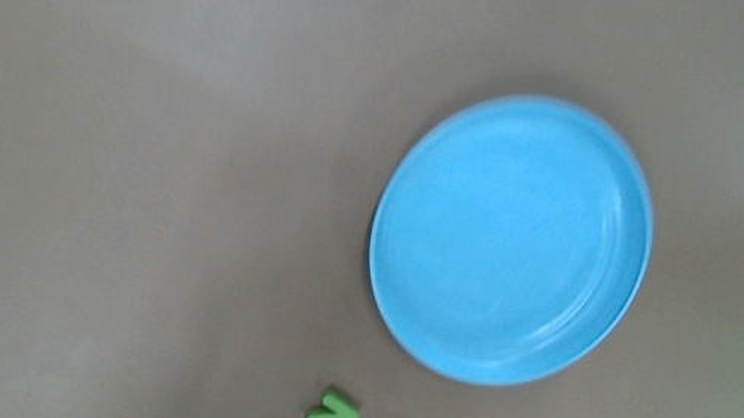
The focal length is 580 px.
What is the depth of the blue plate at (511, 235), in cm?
38.3
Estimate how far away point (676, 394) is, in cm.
46.0
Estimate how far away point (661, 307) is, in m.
0.438
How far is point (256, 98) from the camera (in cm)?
37.1
